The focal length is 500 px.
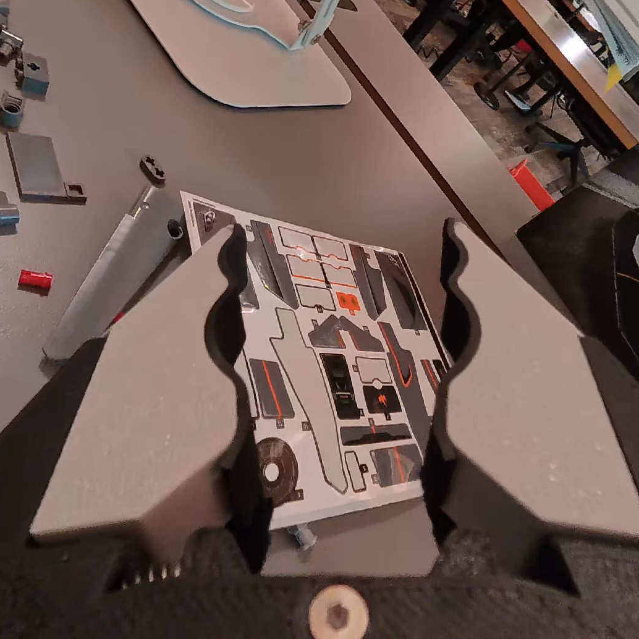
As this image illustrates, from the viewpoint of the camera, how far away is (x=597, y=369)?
0.274 ft

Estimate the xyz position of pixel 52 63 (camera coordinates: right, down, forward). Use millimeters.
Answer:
(-128, -125, 237)

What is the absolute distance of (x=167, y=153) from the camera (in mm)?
252

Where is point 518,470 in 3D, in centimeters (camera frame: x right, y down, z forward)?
(2.8, 2.0, 6.9)

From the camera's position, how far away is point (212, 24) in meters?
0.327

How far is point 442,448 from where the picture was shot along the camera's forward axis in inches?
2.87

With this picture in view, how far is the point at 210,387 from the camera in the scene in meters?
0.082

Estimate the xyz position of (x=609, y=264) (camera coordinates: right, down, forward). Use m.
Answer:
(0.252, -0.049, 0.415)

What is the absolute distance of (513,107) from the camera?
11.980 ft

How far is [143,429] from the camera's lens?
7.6cm

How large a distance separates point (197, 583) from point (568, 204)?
0.455 metres

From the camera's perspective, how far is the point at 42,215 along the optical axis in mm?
198

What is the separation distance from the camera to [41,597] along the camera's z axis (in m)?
0.059
